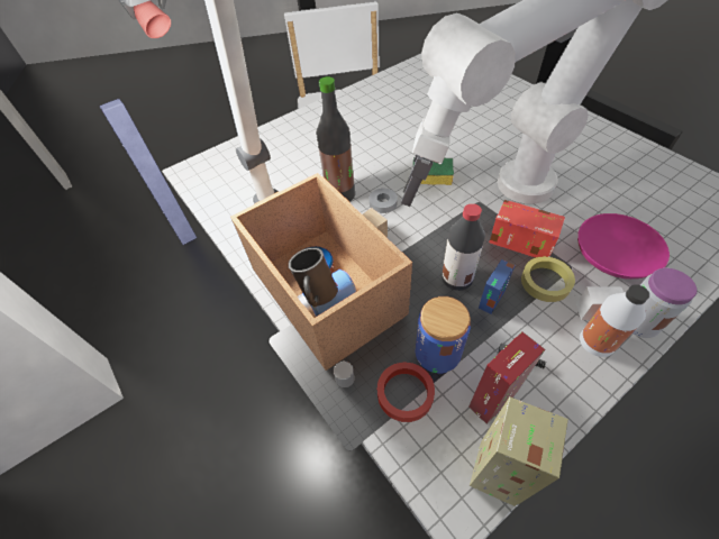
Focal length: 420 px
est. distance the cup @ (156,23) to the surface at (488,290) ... 1063 millimeters
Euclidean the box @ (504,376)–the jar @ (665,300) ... 344 millimeters
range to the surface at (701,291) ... 839 millimeters
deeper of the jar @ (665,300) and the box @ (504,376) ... the jar
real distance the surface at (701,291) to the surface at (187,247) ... 2092 millimeters
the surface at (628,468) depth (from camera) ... 1452 millimeters
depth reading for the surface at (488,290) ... 785 millimeters
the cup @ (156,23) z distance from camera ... 1082 millimeters
